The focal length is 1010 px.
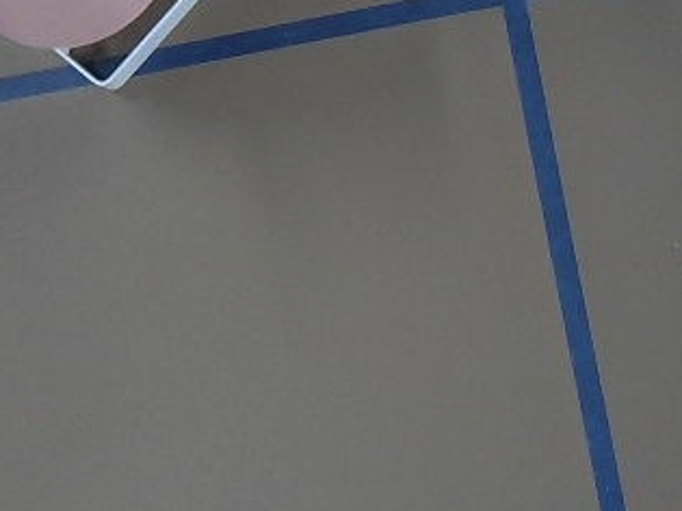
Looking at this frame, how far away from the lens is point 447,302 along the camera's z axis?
0.416 metres

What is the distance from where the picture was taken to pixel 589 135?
1.340 feet

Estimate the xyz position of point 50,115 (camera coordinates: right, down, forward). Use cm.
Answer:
(-12.3, -6.0, 43.5)

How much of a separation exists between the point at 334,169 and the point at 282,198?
25 millimetres

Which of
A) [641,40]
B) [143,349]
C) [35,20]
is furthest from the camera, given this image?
[143,349]

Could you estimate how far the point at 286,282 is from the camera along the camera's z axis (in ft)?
1.391

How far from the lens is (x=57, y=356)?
1.429 ft

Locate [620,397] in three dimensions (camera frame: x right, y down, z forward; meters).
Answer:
(0.114, 0.058, 0.409)

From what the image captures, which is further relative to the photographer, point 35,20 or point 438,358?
point 438,358

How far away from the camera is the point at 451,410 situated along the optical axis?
1.368 feet

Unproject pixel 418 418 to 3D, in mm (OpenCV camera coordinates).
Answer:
(32, 67, 418)

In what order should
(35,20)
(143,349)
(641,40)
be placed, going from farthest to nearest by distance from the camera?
(143,349), (641,40), (35,20)

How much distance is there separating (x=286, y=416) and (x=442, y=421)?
0.212 feet

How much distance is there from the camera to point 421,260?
417 mm

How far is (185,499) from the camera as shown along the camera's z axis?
43.0 centimetres

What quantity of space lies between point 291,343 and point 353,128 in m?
0.093

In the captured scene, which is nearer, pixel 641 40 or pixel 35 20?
pixel 35 20

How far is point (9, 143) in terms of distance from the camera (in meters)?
0.437

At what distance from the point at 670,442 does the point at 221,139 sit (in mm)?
223

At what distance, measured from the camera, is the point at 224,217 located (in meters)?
0.427

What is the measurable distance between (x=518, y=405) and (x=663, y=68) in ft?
0.497

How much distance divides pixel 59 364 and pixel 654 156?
263mm

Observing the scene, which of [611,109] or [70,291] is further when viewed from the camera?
[70,291]
